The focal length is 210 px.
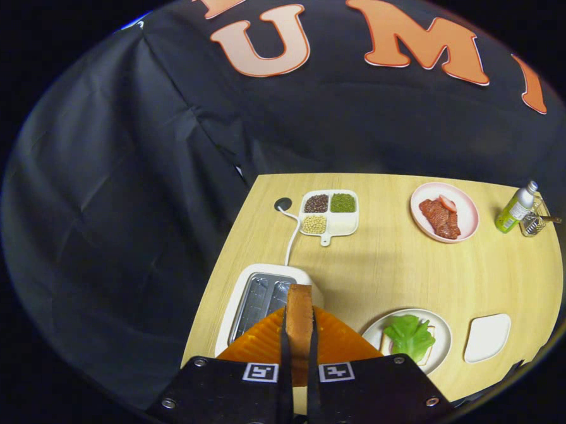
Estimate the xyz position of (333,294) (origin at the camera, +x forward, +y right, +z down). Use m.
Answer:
(0.405, 0.106, 0.204)

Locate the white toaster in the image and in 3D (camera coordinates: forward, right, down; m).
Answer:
[244,293], at (0.298, -0.063, 0.144)

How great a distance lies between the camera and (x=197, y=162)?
2.751 feet

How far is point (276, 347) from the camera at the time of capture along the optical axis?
8.2 cm

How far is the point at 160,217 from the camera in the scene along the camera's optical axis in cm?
75.8

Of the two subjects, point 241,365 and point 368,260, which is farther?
point 368,260

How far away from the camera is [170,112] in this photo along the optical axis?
659 millimetres

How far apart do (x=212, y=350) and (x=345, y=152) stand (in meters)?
0.834

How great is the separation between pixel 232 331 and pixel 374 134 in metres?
0.724

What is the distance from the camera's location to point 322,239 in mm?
498

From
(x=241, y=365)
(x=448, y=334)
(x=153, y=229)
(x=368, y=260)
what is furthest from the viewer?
(x=153, y=229)

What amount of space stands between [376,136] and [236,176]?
0.673 meters

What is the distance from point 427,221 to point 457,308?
26.8cm

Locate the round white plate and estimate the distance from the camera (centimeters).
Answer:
(441, 349), 22.2 centimeters

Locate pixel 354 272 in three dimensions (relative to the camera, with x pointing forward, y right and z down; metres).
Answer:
(0.427, 0.160, 0.155)

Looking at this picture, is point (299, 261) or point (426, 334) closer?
point (426, 334)

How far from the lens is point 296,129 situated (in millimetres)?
729

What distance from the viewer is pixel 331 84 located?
503 millimetres

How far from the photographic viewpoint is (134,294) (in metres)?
0.579
